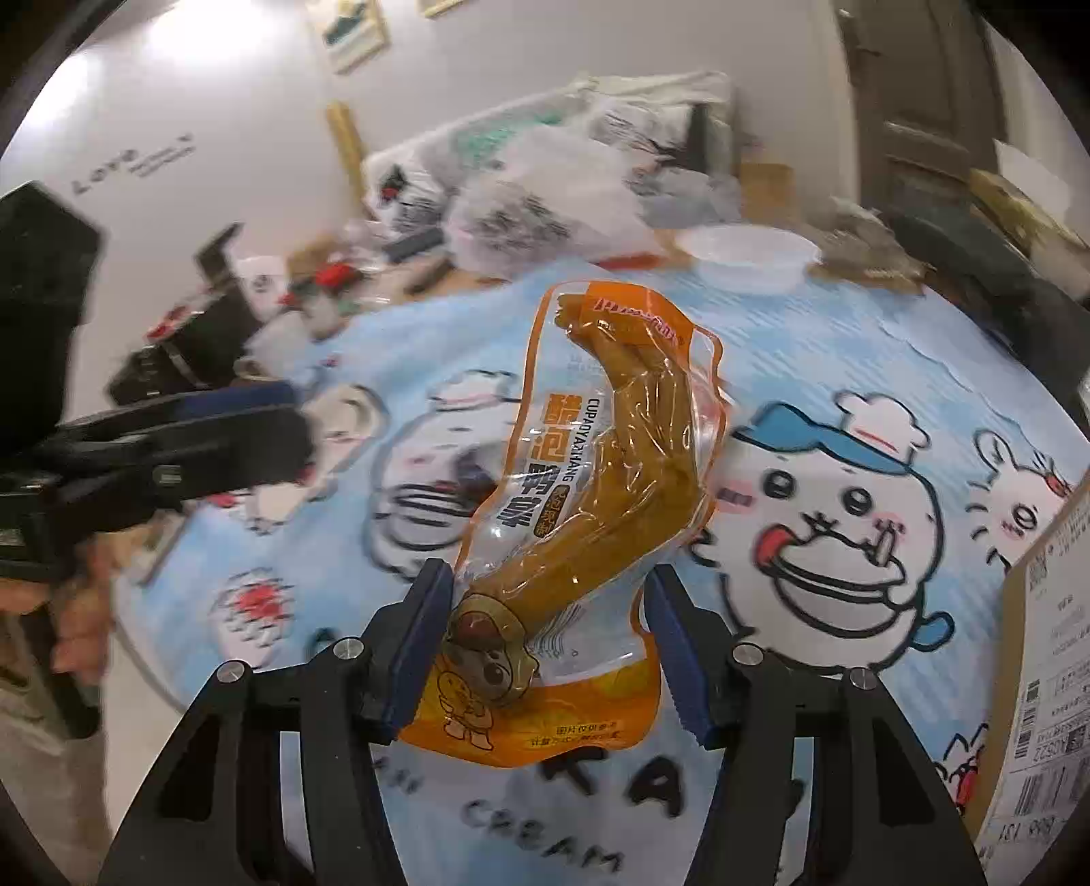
Could a parallel gripper set to 0.93 in close around the printed plastic bag near (x=546, y=662)?
no
Does the white plastic bowl near (x=740, y=268) or the printed plastic bag near (x=546, y=662) sit farther from the camera?
the white plastic bowl
